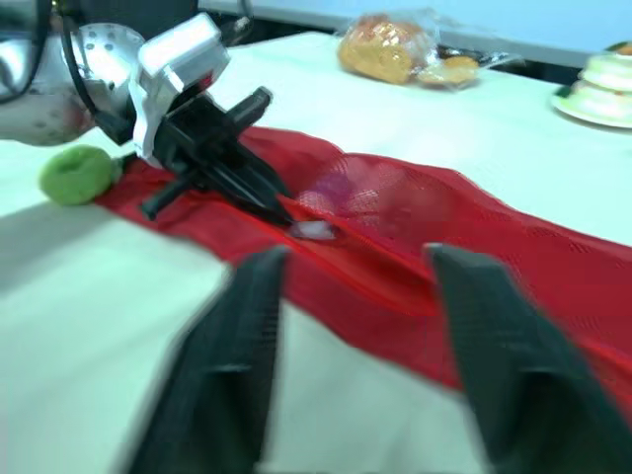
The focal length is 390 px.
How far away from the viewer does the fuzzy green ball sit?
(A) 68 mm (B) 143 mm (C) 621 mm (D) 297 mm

(D)

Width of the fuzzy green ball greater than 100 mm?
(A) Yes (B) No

(B)

